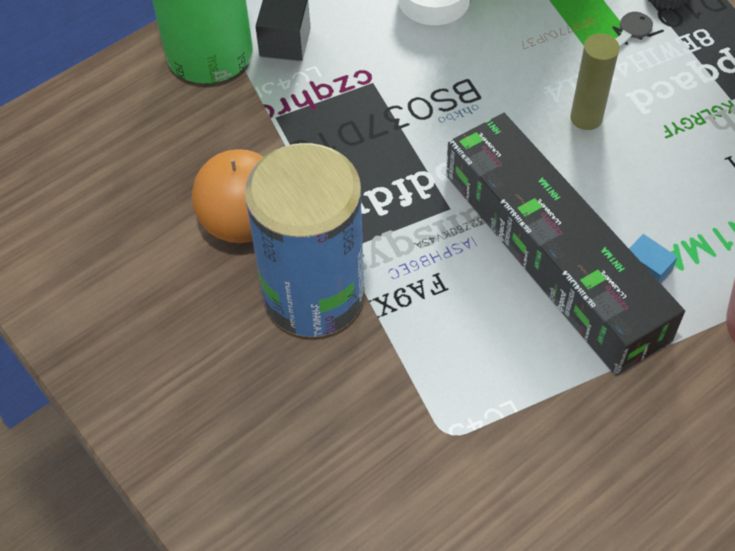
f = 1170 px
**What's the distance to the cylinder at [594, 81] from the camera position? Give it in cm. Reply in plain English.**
Estimated at 79.8 cm.

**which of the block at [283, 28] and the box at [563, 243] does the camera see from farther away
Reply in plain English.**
The farther one is the block.

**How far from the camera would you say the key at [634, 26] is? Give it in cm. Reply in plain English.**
It's 89.1 cm away.

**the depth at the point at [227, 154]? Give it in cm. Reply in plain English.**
Maybe 76.7 cm.

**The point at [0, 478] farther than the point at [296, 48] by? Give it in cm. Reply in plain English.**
Looks like 80.9 cm.

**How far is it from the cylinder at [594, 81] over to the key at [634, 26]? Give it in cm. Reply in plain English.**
About 11.9 cm.

